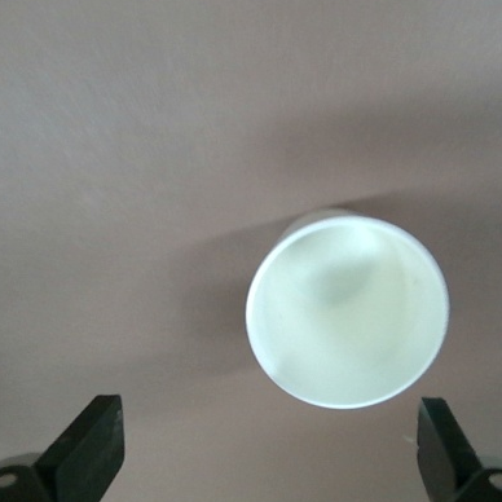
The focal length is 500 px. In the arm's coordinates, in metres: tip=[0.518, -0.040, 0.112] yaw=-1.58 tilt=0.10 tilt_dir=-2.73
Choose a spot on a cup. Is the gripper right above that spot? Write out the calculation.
Cup: pixel (347, 309)
Spot straight below the gripper: (271, 379)
Offset right in the image ≈ 0.040 m
Offset up in the image ≈ 0.001 m
Image right, in the arm's axes = (cos(yaw), sin(yaw)) = (cos(-1.58), sin(-1.58)) = (-0.009, -1.000)
Image up, in the arm's axes = (-sin(yaw), cos(yaw)) = (1.000, -0.009)
Move = offset right × image right + offset up × image up = 0.040 × (-0.009, -1.000) + 0.001 × (1.000, -0.009) = (0.001, -0.040) m
Goal = tip + move = (0.518, -0.040) + (0.001, -0.040) = (0.519, -0.080) m
Length of the move = √(0.001² + (-0.040)²) = 0.040 m
Lined up (within 0.02 m)? 0.040 ≥ 0.02, so no
